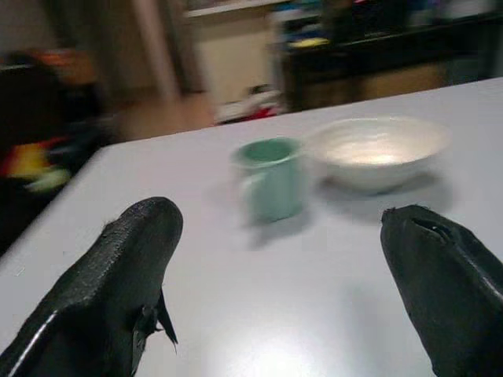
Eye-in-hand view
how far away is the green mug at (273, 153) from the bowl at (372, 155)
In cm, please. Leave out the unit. 14.8
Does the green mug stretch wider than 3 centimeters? Yes.
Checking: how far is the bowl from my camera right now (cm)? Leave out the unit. 44.3
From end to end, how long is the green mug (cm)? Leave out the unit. 10.3
